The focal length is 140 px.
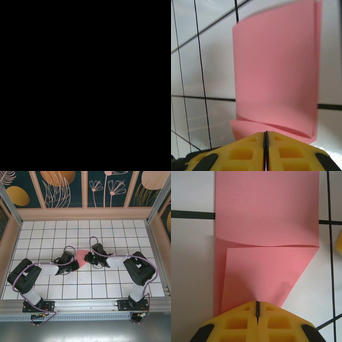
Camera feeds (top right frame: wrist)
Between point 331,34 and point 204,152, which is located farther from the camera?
point 204,152

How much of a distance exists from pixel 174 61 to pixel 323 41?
1.060 ft

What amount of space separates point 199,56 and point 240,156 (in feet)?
0.635

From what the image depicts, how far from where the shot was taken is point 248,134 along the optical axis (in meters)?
0.157

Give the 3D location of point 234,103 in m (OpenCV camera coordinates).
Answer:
(-0.027, 0.021, 0.171)

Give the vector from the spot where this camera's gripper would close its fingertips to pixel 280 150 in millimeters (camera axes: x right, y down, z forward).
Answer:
(6, -3, -23)

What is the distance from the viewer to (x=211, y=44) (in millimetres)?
197

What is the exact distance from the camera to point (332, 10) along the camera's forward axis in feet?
0.280

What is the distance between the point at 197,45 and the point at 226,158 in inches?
8.17

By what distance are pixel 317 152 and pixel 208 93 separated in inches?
7.28

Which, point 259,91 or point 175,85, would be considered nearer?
point 259,91

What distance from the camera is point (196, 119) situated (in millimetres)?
262

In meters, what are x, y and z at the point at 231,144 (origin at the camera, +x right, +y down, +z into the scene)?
(-0.012, 0.030, 0.072)

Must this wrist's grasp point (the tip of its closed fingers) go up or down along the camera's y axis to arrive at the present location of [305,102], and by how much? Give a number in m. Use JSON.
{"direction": "up", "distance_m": 0.023}

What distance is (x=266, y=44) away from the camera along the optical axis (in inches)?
4.97

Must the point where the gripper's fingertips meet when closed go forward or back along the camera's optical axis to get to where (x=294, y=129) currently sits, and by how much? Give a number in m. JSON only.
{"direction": "forward", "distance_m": 0.021}

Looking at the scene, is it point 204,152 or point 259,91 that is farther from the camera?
point 204,152

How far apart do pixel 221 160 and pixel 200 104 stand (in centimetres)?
20.1

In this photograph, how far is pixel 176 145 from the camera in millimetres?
388

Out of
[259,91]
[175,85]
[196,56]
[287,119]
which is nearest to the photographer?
[287,119]

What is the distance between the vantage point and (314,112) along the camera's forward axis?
0.100 meters

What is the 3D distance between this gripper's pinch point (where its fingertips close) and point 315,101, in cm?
4.3

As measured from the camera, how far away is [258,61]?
13.5 cm

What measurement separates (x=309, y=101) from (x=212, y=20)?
0.162 m

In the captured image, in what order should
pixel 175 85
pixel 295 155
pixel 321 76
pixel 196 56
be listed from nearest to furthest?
pixel 295 155, pixel 321 76, pixel 196 56, pixel 175 85

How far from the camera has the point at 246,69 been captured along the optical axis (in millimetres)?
149

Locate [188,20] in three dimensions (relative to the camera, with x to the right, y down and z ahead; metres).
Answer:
(-0.116, -0.111, 0.244)
